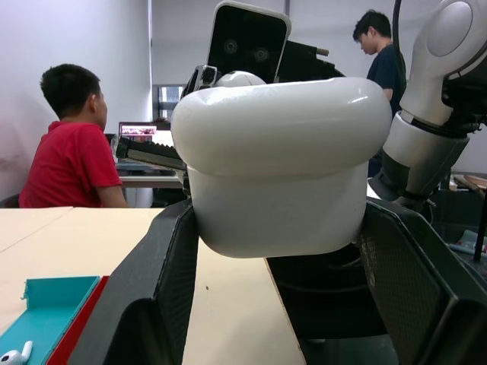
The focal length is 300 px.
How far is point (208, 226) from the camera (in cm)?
8.9
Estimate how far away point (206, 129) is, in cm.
7.2
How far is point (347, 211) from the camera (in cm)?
8.5
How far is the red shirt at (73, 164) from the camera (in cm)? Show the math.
Actual size ~ 25.5 cm
Edges: (32, 164), (114, 164)
Apparent size = 114 - 32 = 82 px
Depth = focal length * actual size / apparent size = 300 * 25.5 / 82 = 93.3 cm
